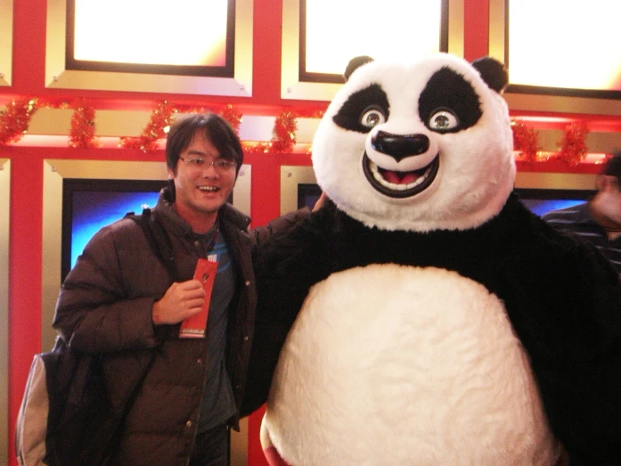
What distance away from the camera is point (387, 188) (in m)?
1.02

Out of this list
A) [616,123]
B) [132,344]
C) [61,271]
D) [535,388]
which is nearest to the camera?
[535,388]

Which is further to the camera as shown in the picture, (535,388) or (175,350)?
(175,350)

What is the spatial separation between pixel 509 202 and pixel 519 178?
4.94 feet

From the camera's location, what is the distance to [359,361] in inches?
40.0

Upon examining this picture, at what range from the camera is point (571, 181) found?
2.52 metres

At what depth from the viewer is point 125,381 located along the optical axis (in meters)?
1.27

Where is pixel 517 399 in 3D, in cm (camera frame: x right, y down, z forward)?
(43, 35, 100)

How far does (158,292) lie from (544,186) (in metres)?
2.06

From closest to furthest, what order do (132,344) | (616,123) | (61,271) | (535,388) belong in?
(535,388)
(132,344)
(61,271)
(616,123)

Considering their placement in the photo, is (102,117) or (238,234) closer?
(238,234)

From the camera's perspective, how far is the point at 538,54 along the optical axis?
2.48 metres

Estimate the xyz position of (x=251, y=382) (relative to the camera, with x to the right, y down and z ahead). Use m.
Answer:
(-0.16, 0.40, 1.28)

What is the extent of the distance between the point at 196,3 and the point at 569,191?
2112 millimetres

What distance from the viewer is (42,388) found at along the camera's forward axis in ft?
4.04

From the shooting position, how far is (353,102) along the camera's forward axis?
110 centimetres

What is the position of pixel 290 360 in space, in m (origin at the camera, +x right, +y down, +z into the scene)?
(-0.05, 0.31, 1.15)

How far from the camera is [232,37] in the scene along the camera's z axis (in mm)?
2259

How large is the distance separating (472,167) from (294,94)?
1454 millimetres

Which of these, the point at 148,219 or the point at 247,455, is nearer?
the point at 148,219

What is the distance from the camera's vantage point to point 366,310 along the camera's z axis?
105 cm

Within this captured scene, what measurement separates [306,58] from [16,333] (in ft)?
6.02

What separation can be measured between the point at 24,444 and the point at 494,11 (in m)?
2.64
